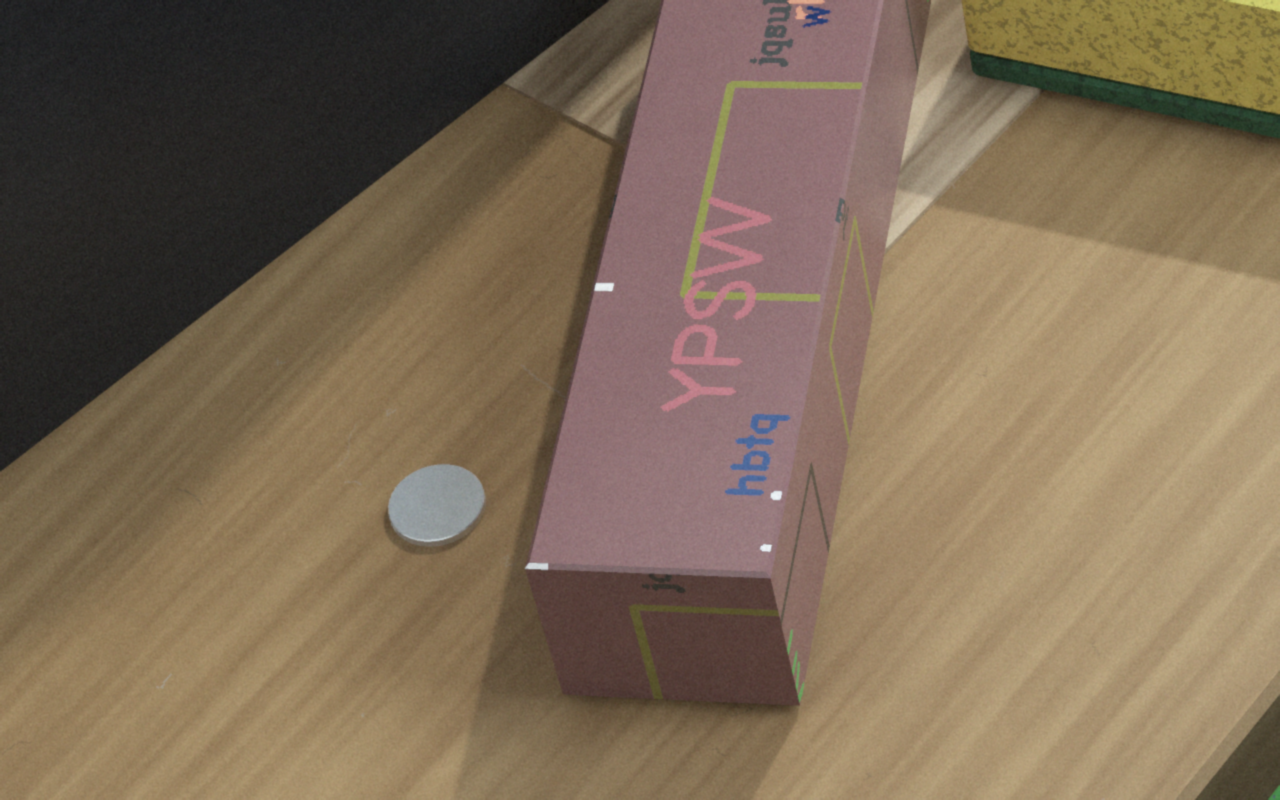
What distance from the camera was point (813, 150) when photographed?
811mm

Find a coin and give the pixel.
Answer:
(436, 505)

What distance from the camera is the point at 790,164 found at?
31.88 inches

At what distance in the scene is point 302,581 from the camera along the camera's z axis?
0.82m

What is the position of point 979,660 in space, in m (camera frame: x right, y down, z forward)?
(0.061, 0.047, 0.779)

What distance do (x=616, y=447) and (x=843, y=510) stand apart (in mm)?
55

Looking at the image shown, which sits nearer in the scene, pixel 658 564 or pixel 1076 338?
pixel 658 564

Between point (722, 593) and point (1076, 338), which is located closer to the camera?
point (722, 593)

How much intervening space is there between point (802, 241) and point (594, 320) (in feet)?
0.13

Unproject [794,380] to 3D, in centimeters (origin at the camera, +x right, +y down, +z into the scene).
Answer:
(2.8, -0.3, 77.5)

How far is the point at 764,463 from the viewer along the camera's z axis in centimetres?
76.4

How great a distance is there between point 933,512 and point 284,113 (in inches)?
6.03

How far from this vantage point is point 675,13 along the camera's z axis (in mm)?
841

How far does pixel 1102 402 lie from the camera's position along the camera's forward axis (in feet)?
2.67

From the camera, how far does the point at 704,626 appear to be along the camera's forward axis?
76.3cm

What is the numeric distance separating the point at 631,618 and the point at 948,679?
0.06 meters

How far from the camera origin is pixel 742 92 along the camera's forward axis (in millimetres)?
824
